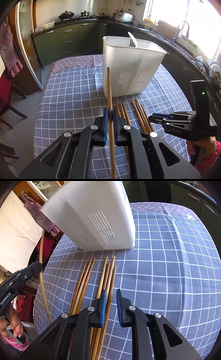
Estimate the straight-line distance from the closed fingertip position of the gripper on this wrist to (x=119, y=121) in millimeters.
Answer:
40

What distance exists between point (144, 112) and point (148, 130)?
57 millimetres

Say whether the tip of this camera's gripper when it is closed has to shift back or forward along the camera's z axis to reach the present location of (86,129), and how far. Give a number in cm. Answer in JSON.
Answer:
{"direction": "back", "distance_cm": 5.6}

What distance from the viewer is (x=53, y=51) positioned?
3.986ft

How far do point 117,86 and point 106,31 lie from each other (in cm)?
148.2

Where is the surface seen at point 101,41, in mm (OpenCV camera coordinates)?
(-173, -1010, 1548)

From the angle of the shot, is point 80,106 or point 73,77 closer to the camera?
point 80,106

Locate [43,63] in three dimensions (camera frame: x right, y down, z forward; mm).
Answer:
(-1307, -533, 1236)

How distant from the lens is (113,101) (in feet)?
0.80

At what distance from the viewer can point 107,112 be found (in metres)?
0.11

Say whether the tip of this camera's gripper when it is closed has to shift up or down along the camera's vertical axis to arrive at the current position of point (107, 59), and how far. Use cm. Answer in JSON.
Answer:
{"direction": "up", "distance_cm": 9.1}

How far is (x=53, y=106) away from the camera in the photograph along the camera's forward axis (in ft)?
0.69

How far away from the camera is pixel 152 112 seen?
23.1 cm

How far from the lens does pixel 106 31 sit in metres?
1.27

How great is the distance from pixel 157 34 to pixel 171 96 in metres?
1.20

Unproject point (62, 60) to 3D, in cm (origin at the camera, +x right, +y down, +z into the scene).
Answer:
(-23.9, -15.1, 36.0)

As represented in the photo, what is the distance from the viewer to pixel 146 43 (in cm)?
18.7

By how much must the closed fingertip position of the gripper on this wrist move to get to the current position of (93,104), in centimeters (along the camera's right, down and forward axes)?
(-4.5, 0.5, 10.1)

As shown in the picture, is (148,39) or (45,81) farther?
(45,81)

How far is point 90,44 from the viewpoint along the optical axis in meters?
1.61

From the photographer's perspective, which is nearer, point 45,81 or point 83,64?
point 83,64

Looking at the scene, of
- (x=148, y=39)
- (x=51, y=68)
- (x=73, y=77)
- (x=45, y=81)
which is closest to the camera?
(x=73, y=77)

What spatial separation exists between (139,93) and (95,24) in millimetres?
1685

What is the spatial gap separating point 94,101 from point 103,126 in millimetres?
159

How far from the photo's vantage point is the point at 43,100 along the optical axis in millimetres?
214

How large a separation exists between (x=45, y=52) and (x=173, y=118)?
1821 millimetres

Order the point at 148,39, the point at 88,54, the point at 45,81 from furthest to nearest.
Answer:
the point at 88,54 → the point at 45,81 → the point at 148,39
